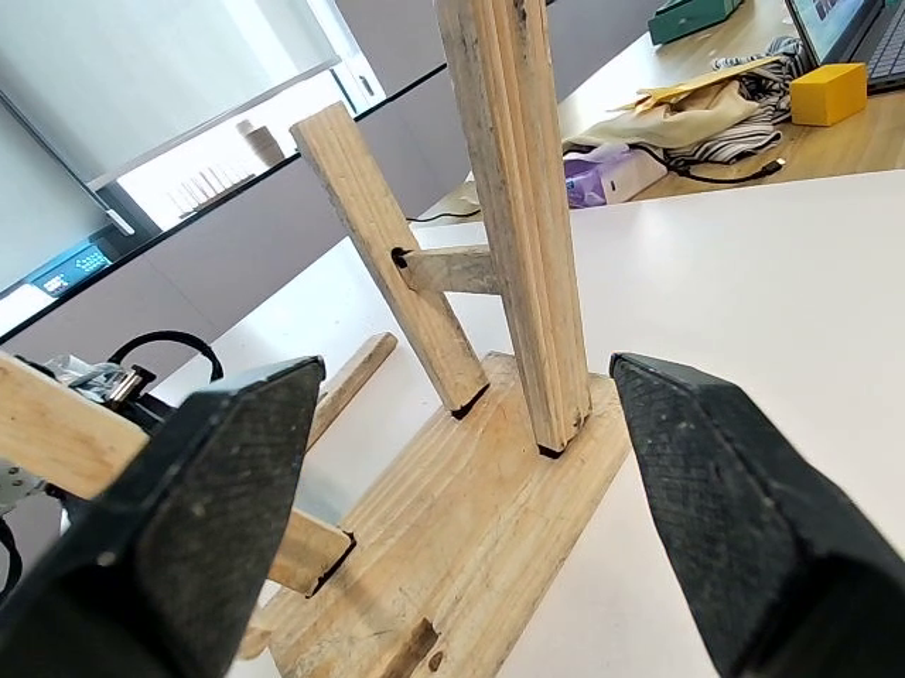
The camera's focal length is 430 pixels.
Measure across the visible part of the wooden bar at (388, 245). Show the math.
Actual span: about 19.4 cm
Opposite edges: (315, 115), (474, 397)
Span in the image = sqrt((474 - 315)^2 + (397 - 115)^2) = 324 px
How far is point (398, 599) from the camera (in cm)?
21.8
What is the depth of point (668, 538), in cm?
8.0
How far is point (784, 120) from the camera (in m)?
0.467
